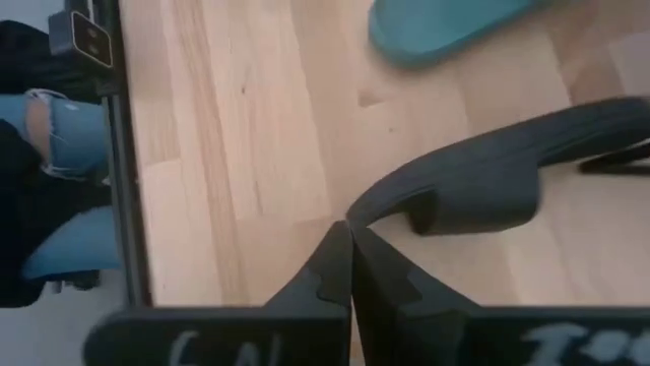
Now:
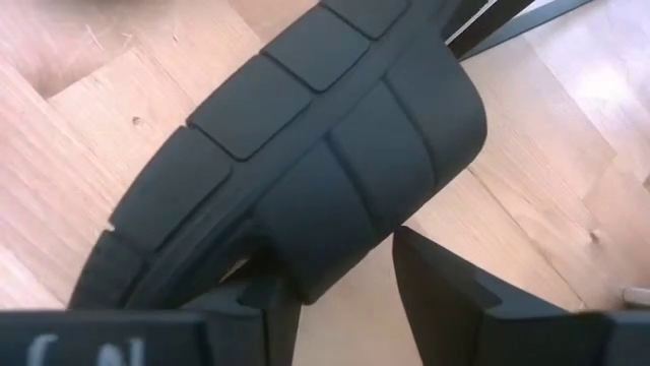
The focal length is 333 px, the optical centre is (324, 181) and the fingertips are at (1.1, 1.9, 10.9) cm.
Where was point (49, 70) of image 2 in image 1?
[367, 94]
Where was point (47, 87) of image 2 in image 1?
[363, 101]
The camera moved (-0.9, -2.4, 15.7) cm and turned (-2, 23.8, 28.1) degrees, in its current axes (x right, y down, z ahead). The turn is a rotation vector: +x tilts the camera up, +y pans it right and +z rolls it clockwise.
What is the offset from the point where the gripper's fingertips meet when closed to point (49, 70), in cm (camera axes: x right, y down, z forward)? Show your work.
In image 1: (367, 94)
Lens distortion: small
Without the rotation = (367, 94) rotated by (2, -23.8, -28.1) degrees = (177, 101)
Shift in x = 177 - 49 = 128 px
Pixels from centre = 177 - 324 = -147 px
Depth = (focal length * move right - pixels from centre * move ahead) / shift = (333 * (-0.9) - (-147) * 15.7) / 128 = (-299.7 - (-2307.9)) / 128 = 2008.2 / 128 = 15.7 cm
Right of the camera: about -13.2 cm
Down from the camera: about -5.3 cm
From the fingertips = (right, down, depth) - fingertips = (-13.2, -5.3, 15.7) - (1.1, 1.9, 10.9) = (-14.3, -7.2, 4.8) cm
If I closed now, would that point be between the fingertips? no
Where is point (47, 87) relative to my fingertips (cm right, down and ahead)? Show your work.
In image 1: (363, 101)
Lens distortion: small
Without the rotation = (363, 101) rotated by (2, -23.8, -28.1) degrees = (177, 109)
Shift in x = 177 - 47 = 130 px
Pixels from centre = 177 - 324 = -147 px
Depth = (focal length * move right - pixels from centre * move ahead) / shift = (333 * (-0.9) - (-147) * 15.7) / 130 = (-299.7 - (-2307.9)) / 130 = 2008.2 / 130 = 15.4 cm
Right of the camera: about -13.0 cm
Down from the camera: about -4.4 cm
From the fingertips = (right, down, depth) - fingertips = (-13.0, -4.4, 15.4) - (1.1, 1.9, 10.9) = (-14.1, -6.3, 4.5) cm
If I closed now, would that point be between the fingertips? no
